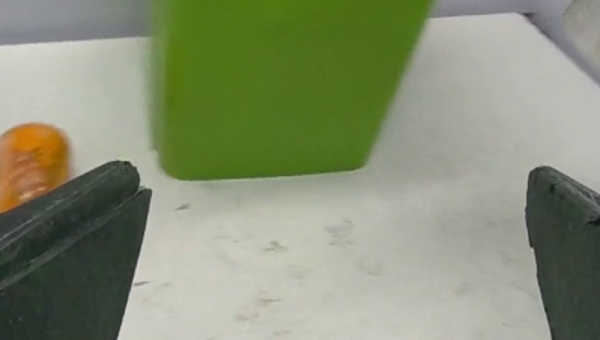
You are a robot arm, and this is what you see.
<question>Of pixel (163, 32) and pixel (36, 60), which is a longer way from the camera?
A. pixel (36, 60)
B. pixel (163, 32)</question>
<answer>A. pixel (36, 60)</answer>
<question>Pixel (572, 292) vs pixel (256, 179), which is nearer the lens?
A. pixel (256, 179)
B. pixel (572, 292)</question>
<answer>B. pixel (572, 292)</answer>
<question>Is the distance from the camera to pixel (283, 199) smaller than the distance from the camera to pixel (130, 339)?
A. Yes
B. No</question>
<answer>B. No</answer>
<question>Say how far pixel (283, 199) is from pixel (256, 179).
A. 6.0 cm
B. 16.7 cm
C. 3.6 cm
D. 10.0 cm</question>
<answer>C. 3.6 cm</answer>
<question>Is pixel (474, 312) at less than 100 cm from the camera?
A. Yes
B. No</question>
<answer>A. Yes</answer>
